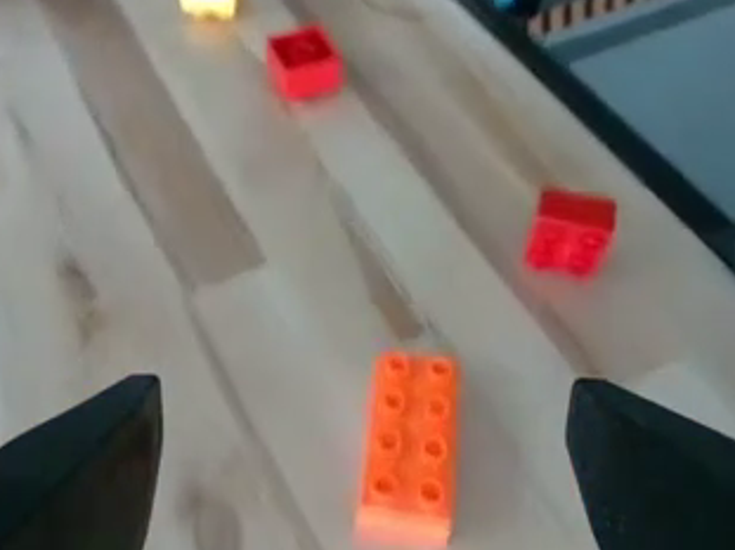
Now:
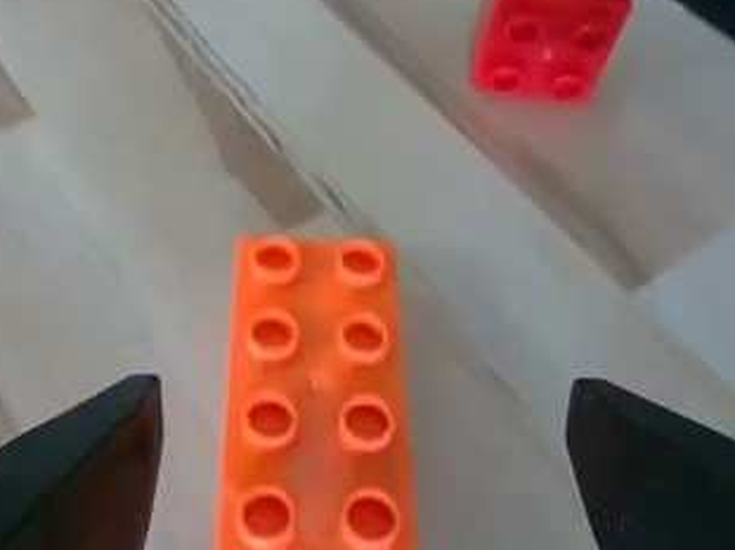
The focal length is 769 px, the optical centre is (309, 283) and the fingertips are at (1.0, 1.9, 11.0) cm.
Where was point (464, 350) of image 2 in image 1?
[495, 421]
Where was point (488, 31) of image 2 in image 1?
[531, 235]
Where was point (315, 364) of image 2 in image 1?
[412, 419]
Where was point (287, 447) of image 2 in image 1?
[395, 456]
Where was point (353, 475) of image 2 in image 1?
[424, 472]
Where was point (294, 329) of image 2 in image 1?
[402, 401]
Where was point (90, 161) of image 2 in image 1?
[298, 293]
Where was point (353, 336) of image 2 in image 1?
[431, 406]
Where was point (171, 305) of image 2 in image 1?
[340, 381]
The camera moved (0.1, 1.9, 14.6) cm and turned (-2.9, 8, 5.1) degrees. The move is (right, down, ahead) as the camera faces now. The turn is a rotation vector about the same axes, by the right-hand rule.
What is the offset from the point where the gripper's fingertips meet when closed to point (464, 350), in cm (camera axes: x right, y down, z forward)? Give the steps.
In image 1: (495, 421)
Lens distortion: small
Without the rotation = (495, 421) rotated by (2.9, -8, -5.1) degrees = (393, 366)
Parallax in x = 393 − 464 = -71 px
Pixels from centre = 393 − 309 = 84 px
Depth = (focal length × move right − pixels from centre × move ahead) ÷ parallax = (769 × 0.1 − 84 × 14.6) ÷ (-71) = (76.9 − 1226.4) ÷ (-71) = -1149.5 ÷ (-71) = 16.2 cm
Right of the camera = (x − centre x) × depth ÷ focal length = (464 − 309) × 16.2 ÷ 769 = 3.3 cm
Down from the camera = (y − centre y) × depth ÷ focal length = (350 − 283) × 16.2 ÷ 769 = 1.4 cm
From the fingertips = (right, down, depth) − fingertips = (3.3, 1.4, 16.2) − (1.0, 1.9, 11.0) = (2.3, -0.5, 5.2) cm
Would closing now pinch that exact spot? no
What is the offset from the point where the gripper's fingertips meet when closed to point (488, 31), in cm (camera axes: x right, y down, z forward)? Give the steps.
In image 1: (531, 235)
Lens distortion: small
Without the rotation = (531, 235) rotated by (2.9, -8, -5.1) degrees = (413, 183)
Parallax in y = 183 − 31 = 152 px
Pixels from centre = 183 − 283 = -100 px
Depth = (focal length × move down − pixels from centre × move ahead) ÷ parallax = (769 × 1.9 − (-100) × 14.6) ÷ 152 = (1461.1 − (-1460)) ÷ 152 = 2921.1 ÷ 152 = 19.2 cm
Right of the camera = (x − centre x) × depth ÷ focal length = (488 − 309) × 19.2 ÷ 769 = 4.5 cm
Down from the camera = (y − centre y) × depth ÷ focal length = (31 − 283) × 19.2 ÷ 769 = -6.3 cm
From the fingertips = (right, down, depth) − fingertips = (4.5, -6.3, 19.2) − (1.0, 1.9, 11.0) = (3.5, -8.2, 8.2) cm
Would closing now pinch that exact spot? no
